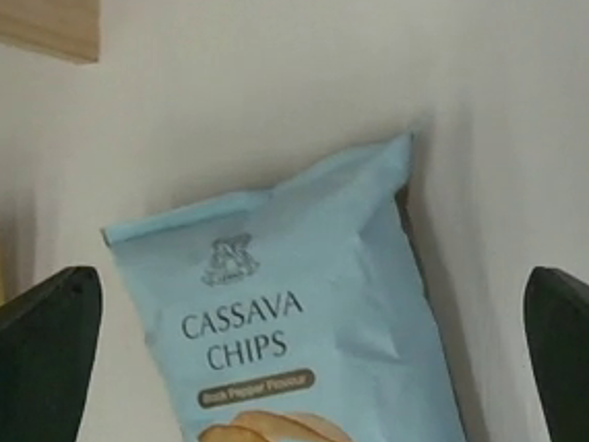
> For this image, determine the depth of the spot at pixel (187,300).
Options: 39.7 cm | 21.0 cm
39.7 cm
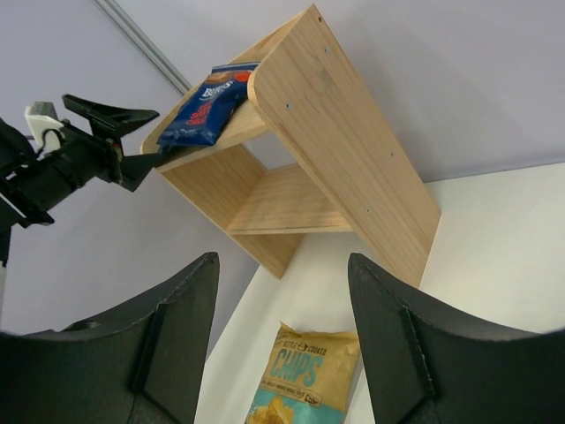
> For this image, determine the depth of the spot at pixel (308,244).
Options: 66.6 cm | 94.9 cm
94.9 cm
